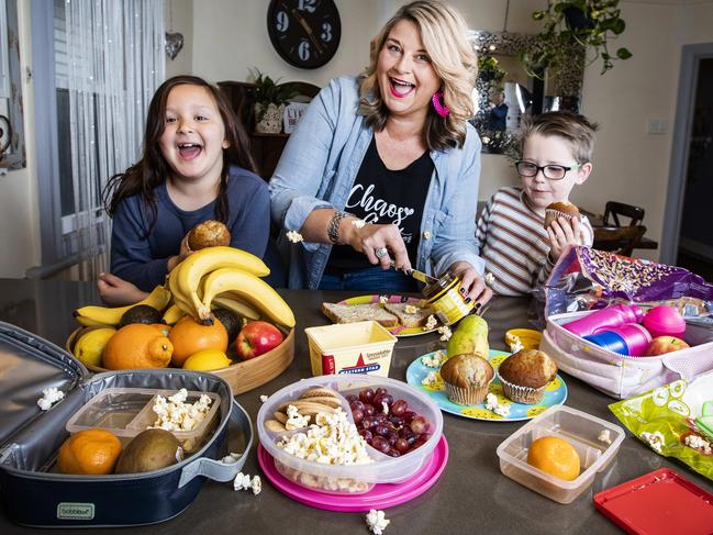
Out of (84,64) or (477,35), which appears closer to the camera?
(84,64)

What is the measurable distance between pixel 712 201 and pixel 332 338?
7.76 meters

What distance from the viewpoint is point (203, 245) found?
139 cm

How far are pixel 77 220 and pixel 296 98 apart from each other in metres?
2.55

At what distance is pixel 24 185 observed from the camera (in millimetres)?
2307

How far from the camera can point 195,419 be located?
0.92 metres

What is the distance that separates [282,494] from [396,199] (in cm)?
132

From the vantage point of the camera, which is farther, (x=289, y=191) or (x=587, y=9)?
(x=587, y=9)

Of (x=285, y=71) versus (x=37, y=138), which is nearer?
(x=37, y=138)

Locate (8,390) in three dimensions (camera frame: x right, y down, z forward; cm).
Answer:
(-52, 18, 91)

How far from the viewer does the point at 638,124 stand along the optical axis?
5.32m

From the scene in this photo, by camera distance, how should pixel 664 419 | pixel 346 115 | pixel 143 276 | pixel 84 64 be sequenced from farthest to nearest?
pixel 84 64
pixel 346 115
pixel 143 276
pixel 664 419

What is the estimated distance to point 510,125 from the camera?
506cm

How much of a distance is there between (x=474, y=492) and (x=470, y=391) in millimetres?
254

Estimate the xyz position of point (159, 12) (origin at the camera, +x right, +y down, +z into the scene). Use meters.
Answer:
(-1.13, -1.46, 3.53)

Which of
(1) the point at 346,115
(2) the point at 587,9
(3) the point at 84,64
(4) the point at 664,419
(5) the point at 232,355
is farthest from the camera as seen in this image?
(2) the point at 587,9

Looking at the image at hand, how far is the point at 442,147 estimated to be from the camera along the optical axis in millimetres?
2008

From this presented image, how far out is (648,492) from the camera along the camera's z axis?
91cm

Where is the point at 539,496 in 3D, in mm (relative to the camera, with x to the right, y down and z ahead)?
(267, 333, 896)

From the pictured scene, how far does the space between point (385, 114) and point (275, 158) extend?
9.41ft

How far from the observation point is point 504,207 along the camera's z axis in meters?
2.18

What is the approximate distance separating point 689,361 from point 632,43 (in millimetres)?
4765

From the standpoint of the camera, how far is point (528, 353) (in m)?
1.17
